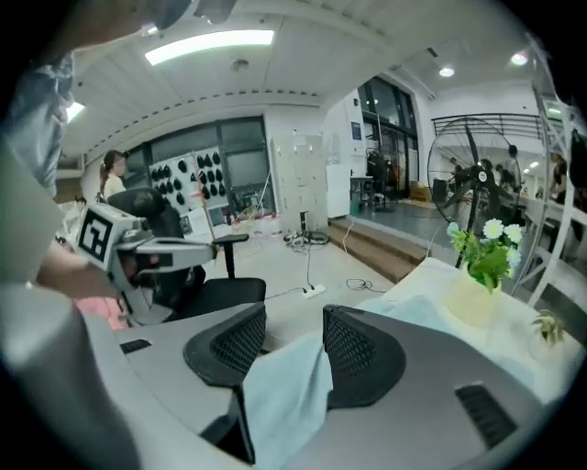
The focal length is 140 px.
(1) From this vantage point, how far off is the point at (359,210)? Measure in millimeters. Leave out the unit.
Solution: 2937
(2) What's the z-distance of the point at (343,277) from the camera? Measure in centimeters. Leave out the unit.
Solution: 142.5
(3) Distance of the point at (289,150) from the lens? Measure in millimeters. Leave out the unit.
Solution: 2070
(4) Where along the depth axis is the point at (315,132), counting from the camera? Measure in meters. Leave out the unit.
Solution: 2.470
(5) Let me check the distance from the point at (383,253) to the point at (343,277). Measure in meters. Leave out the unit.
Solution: 0.651
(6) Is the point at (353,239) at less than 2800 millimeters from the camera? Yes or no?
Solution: yes
